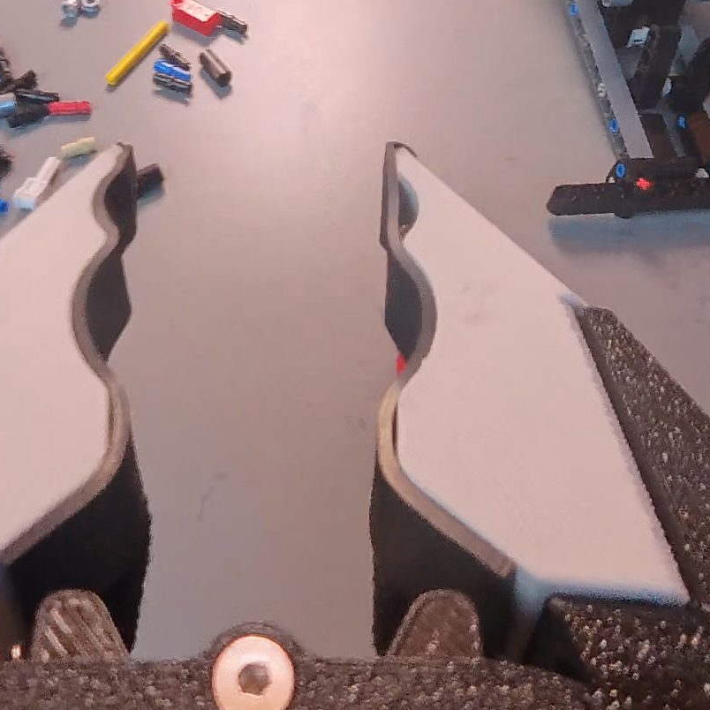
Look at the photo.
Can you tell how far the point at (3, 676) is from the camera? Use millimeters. I'd say 54 millimeters.
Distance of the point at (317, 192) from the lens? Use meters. It's roughly 0.242 meters from the lens.
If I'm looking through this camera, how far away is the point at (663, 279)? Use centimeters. Roughly 23.8 centimeters from the viewpoint.
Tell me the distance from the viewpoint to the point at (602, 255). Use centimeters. Maybe 24.0 centimeters.
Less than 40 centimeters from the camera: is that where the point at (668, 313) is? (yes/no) yes
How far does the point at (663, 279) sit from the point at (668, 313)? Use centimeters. Roughly 1.2 centimeters in a straight line.
